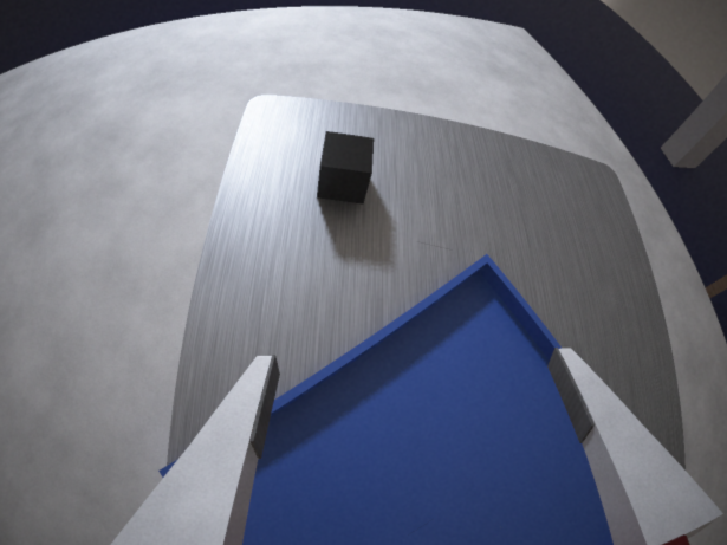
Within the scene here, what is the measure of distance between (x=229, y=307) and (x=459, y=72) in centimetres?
33.6

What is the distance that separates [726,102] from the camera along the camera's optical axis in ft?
3.716

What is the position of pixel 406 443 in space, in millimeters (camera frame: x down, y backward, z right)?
(91, -184, 23)

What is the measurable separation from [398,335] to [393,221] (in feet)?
0.262

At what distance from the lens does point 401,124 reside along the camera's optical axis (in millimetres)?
297

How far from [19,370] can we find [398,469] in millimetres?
240

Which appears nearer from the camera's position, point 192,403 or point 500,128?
point 192,403

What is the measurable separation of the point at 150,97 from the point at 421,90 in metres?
0.253

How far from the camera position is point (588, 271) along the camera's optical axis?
26.3cm

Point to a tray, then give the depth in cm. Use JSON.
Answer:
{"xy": [430, 445], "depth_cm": 18.6}

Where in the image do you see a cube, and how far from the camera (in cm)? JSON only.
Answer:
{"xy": [345, 167], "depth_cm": 22.2}

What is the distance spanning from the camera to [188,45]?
0.316m

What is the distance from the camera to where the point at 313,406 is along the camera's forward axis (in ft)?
0.609

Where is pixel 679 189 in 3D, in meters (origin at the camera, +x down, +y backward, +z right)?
(-0.456, -1.497, 1.721)

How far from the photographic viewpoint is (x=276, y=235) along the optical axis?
0.754ft

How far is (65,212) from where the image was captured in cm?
21.2

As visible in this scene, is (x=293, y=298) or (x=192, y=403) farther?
(x=293, y=298)

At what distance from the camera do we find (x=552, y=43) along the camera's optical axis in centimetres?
194.3

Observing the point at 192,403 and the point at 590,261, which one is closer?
the point at 192,403
